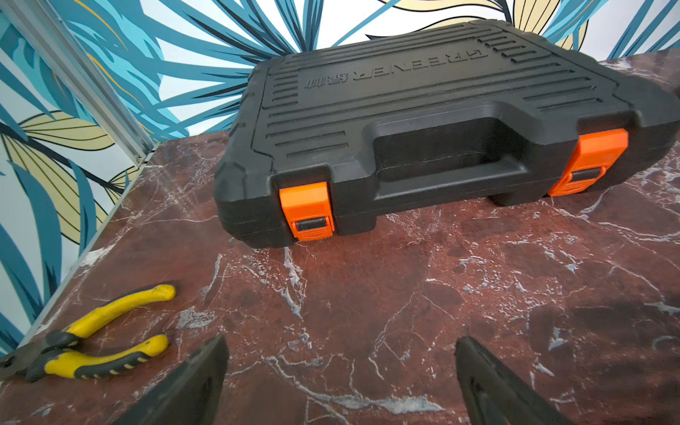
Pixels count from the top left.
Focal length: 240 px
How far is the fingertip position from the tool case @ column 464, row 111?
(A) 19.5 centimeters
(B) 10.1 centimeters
(A) 19.5 centimeters

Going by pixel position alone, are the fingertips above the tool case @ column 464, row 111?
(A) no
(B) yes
(A) no

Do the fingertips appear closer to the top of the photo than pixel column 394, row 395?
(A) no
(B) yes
(B) yes

